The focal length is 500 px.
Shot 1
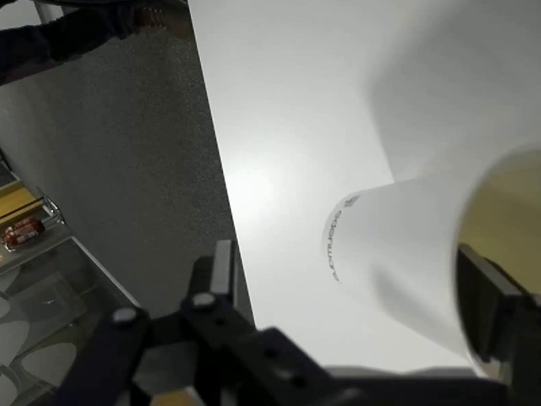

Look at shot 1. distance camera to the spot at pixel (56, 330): 130.8 inches
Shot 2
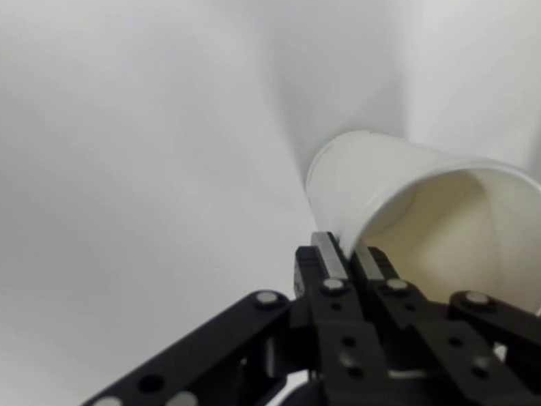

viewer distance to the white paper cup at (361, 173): 7.2 inches
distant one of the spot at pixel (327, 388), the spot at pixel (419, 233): the spot at pixel (419, 233)
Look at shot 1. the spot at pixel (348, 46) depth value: 9.3 inches
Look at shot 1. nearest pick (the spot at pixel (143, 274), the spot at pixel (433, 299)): the spot at pixel (433, 299)
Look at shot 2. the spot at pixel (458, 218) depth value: 8.4 inches
